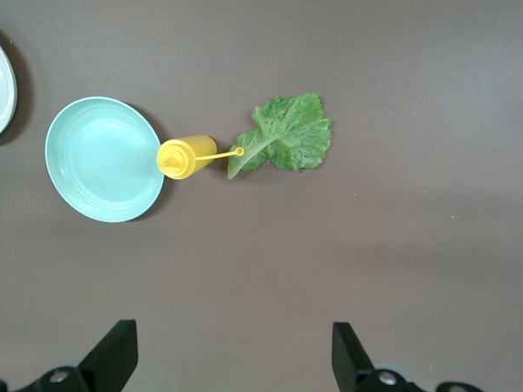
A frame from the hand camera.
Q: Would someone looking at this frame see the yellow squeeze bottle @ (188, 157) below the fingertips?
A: No
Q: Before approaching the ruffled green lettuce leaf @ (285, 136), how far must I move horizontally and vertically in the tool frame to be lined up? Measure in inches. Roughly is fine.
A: Right 2 in and up 5 in
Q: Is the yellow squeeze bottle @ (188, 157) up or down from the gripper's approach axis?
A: Up
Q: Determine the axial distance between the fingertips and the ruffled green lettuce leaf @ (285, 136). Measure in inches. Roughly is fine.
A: ~14 in
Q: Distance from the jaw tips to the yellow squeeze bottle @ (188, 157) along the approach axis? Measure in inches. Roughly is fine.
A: ~9 in
